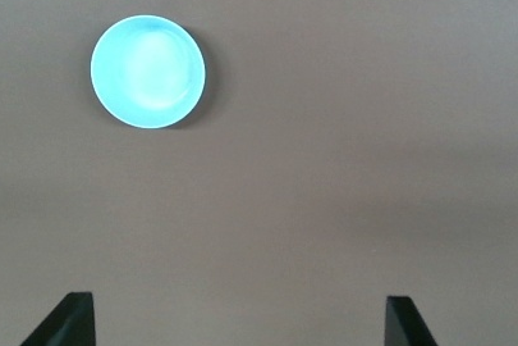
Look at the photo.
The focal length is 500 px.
**Question:** How far is the blue bowl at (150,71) laterally from where the fingertips are?
(1) 13 centimeters to the left (2) 13 centimeters to the right
**Answer:** (1) 13 centimeters to the left

**Question:** For this image, determine the depth of the blue bowl.
(1) 33 centimeters (2) 56 centimeters
**Answer:** (2) 56 centimeters

**Question:** Looking through the wrist camera, do I go up or down to face the blue bowl head-on?
(1) up (2) down
**Answer:** (1) up

